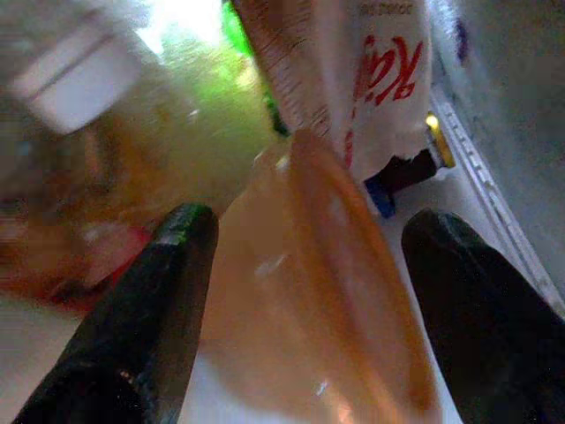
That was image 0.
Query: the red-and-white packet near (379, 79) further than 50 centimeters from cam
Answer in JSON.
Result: {"estimate": false}
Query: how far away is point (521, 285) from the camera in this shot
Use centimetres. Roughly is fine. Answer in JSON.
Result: {"estimate_cm": 7}
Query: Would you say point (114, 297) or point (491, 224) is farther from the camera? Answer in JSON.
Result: {"estimate": "point (491, 224)"}
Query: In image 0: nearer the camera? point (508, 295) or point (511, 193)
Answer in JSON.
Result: {"estimate": "point (508, 295)"}
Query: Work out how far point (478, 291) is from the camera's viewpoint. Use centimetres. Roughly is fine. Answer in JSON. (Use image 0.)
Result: {"estimate_cm": 7}
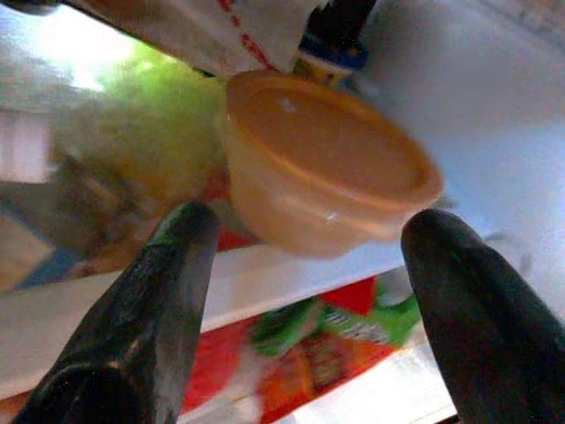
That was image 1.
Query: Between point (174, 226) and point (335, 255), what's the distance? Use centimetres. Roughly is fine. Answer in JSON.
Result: {"estimate_cm": 15}
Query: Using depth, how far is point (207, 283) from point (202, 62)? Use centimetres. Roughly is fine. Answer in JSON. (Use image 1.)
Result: {"estimate_cm": 27}
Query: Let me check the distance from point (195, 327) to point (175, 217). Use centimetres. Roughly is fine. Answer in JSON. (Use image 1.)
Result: {"estimate_cm": 3}
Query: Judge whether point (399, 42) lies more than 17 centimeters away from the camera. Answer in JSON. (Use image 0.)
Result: {"estimate": true}
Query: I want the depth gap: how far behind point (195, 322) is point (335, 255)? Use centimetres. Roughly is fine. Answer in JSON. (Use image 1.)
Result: {"estimate_cm": 14}
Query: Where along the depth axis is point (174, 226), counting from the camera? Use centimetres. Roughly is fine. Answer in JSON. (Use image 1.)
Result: {"estimate_cm": 8}
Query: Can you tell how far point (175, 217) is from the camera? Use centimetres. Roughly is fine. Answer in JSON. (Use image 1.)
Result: {"estimate_cm": 9}
